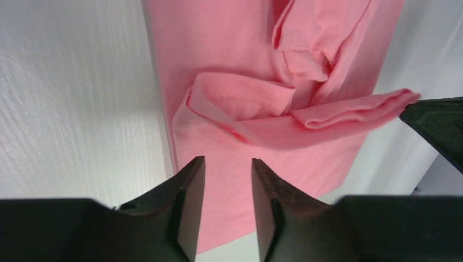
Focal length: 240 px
How far do I need to slide sideways to line up with the wrinkled pink cloth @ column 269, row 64? (in centimeters)
right: 3.3
Along the approach axis only, how far from the fingertips to the wrinkled pink cloth? (in centimeters)
7.5
